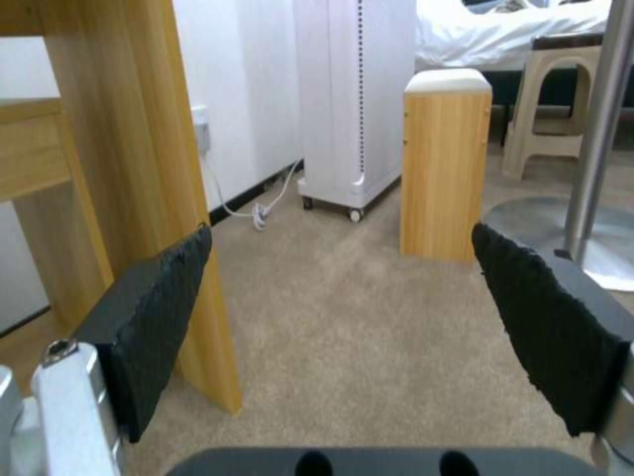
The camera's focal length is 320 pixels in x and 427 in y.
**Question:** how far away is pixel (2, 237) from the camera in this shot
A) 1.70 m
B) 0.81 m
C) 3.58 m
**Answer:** B)

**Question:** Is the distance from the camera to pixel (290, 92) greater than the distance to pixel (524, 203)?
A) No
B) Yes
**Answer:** B)

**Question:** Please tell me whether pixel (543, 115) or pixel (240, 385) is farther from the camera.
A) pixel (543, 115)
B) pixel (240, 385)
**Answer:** A)

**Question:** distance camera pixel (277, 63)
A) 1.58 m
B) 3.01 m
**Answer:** A)

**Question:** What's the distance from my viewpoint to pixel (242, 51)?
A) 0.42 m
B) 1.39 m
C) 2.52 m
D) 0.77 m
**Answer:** B)

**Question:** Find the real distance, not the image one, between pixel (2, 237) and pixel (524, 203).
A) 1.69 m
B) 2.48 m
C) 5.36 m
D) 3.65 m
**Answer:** A)

